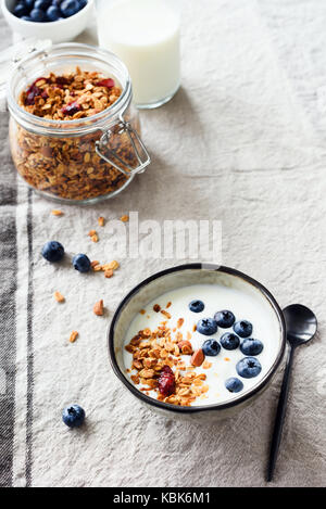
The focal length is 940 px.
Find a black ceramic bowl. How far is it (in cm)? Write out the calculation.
Pixel: (182, 281)
Edge pixels: (112, 325), (284, 340)
Size in pixels = √((284 - 112)² + (340 - 325)²) = 173 px
Physical size ≈ 12.7 cm
Depth = focal length · physical size / size in pixels = 940 · 12.7 / 173 = 69.0 cm
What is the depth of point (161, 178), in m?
0.837
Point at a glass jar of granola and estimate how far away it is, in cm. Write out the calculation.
Pixel: (74, 124)
Edge pixels: (53, 46), (96, 200)
Size in pixels = √((96 - 53)² + (200 - 46)²) = 160 px
Physical size ≈ 13.6 cm
Depth = focal length · physical size / size in pixels = 940 · 13.6 / 160 = 79.9 cm
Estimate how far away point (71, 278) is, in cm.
76.6
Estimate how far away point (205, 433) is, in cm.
67.7
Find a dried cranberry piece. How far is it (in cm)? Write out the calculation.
Pixel: (166, 381)
Edge pixels: (165, 396), (166, 366)
Size in pixels = √((166 - 165)² + (396 - 366)²) = 30 px
Physical size ≈ 2.1 cm
Depth = focal length · physical size / size in pixels = 940 · 2.1 / 30 = 65.8 cm
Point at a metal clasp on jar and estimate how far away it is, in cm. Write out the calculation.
Pixel: (117, 158)
Edge pixels: (104, 132), (145, 168)
Size in pixels = √((145 - 104)² + (168 - 132)²) = 55 px
Physical size ≈ 4.5 cm
Depth = focal length · physical size / size in pixels = 940 · 4.5 / 55 = 76.9 cm
